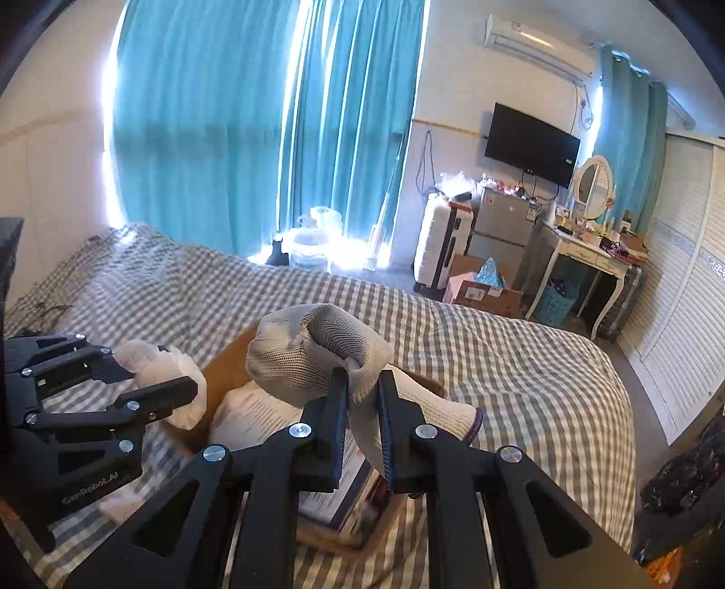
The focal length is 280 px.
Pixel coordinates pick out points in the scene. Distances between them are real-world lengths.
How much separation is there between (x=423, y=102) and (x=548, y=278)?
59.19 inches

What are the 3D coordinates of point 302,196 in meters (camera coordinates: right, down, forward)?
(-0.491, -0.881, 2.142)

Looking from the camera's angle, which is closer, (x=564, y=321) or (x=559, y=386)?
(x=559, y=386)

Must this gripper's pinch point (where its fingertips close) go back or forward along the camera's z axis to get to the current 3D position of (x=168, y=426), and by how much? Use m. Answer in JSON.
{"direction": "forward", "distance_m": 0.059}

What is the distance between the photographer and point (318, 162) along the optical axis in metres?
1.981

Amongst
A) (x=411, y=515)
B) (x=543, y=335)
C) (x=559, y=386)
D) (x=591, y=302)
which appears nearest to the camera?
(x=411, y=515)

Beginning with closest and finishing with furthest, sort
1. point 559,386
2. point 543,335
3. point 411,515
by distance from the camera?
point 411,515 < point 559,386 < point 543,335

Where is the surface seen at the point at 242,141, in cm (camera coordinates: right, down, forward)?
(-71.4, -97.4, 135.2)

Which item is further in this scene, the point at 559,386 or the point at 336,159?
the point at 336,159

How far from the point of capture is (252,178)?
5.252 ft

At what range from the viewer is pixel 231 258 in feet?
1.901

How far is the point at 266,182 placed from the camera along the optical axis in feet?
5.844

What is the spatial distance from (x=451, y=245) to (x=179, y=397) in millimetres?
1735

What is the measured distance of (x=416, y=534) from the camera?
21.2 centimetres

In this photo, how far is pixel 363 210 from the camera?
213.3 cm

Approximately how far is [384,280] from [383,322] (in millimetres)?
1577

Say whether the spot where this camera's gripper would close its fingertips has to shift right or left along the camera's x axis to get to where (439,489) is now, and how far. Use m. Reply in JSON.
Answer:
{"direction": "right", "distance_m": 0.017}

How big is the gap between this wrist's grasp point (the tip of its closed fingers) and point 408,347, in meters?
0.325

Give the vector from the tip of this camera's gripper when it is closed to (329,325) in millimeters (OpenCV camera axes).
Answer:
(-16, -27, -5)

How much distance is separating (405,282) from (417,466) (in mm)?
2001

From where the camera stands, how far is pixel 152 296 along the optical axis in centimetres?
40.4

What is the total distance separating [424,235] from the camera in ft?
6.002

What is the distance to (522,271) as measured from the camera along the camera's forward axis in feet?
6.077

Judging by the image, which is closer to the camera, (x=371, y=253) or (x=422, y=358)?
(x=422, y=358)

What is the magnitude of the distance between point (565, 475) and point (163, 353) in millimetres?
388

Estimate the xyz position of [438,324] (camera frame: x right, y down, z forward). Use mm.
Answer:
(139, 37, 497)

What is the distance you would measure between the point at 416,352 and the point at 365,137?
1923 millimetres
